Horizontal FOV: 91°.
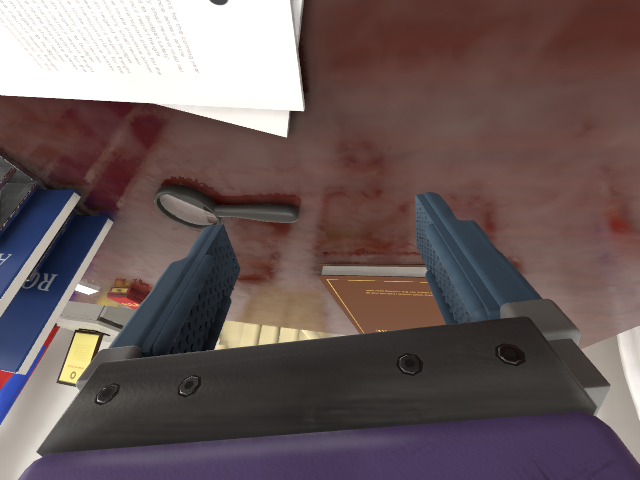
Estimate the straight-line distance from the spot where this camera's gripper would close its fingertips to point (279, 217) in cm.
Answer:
22.1

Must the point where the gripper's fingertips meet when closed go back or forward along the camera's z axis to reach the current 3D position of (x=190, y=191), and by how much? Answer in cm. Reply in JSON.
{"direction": "forward", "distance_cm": 21.6}

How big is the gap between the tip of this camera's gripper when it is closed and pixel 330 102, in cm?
13.8

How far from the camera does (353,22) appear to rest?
193 millimetres

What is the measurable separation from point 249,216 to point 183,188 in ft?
0.270

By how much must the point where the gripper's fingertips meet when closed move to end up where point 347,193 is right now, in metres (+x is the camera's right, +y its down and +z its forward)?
(0.029, -0.047, 0.184)

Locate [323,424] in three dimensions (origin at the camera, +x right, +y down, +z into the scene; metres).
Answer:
(0.001, 0.030, 0.052)

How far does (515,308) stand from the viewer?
0.075 metres

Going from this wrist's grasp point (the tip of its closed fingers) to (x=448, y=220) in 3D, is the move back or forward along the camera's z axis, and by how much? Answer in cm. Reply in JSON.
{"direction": "back", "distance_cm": 3.7}

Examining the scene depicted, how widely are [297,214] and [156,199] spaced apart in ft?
0.579

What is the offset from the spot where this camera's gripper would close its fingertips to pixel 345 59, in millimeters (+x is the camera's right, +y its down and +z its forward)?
(17, -120, 60)

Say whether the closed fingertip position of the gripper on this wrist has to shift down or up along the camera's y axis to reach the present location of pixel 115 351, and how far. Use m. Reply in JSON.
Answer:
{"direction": "down", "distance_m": 0.033}

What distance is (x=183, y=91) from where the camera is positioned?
24.2 cm

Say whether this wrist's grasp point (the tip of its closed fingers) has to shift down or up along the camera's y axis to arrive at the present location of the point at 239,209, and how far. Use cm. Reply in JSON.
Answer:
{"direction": "up", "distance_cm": 3.4}

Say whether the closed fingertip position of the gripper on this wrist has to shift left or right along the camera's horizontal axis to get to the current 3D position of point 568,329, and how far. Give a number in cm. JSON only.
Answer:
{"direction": "right", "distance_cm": 5.3}

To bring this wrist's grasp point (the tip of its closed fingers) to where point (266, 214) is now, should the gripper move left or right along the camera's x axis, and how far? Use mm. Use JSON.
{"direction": "left", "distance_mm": 64}

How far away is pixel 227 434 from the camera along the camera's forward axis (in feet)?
0.174

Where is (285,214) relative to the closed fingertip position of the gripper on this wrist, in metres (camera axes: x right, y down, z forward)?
(-0.041, -0.027, 0.210)

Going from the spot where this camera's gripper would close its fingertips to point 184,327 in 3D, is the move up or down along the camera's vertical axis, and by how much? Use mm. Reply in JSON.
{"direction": "down", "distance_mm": 32}
